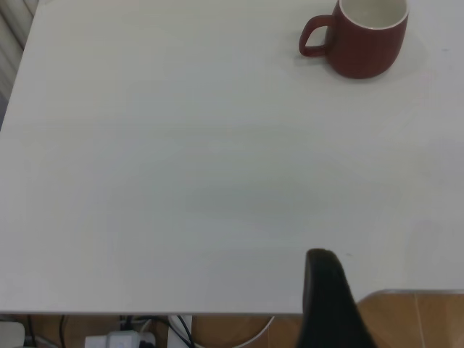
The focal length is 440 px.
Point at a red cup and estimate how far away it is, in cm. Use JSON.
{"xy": [366, 29], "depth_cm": 48.6}
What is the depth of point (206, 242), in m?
0.492
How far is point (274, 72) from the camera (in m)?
0.587
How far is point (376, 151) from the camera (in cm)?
53.2
